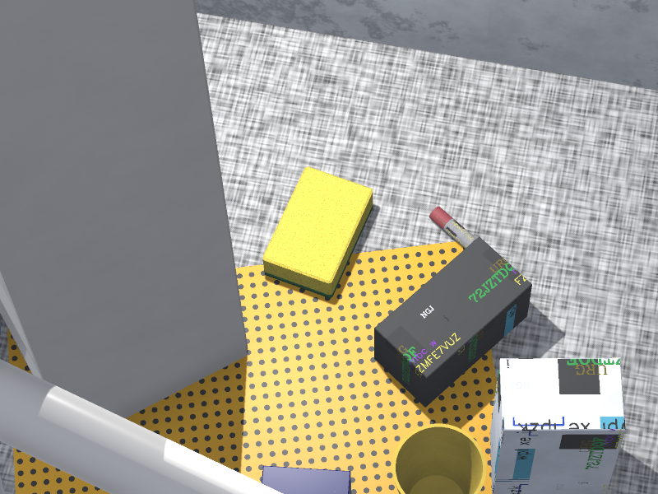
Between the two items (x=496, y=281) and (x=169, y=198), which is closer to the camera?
(x=169, y=198)

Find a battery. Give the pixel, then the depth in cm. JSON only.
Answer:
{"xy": [451, 227], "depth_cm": 179.9}

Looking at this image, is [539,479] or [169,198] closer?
[169,198]

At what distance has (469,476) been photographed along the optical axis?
1661mm

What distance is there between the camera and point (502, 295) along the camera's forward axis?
67.13 inches

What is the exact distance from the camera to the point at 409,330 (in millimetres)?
1692

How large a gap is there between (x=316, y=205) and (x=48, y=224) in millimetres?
446

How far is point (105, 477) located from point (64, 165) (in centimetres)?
27.9

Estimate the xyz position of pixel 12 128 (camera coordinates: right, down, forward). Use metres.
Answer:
(-0.208, -0.078, 1.265)

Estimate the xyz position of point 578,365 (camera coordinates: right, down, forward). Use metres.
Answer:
(0.203, 0.097, 1.567)

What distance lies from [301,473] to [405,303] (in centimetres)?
18.1

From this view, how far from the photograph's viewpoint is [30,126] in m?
1.274

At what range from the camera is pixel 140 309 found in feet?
5.166

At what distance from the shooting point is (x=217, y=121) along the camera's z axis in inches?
73.83

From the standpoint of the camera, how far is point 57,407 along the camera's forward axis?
1.140 metres

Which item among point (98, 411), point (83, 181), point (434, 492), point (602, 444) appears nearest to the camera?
point (98, 411)

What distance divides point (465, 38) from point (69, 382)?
0.632 metres

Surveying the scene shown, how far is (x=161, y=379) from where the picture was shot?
1.708 metres
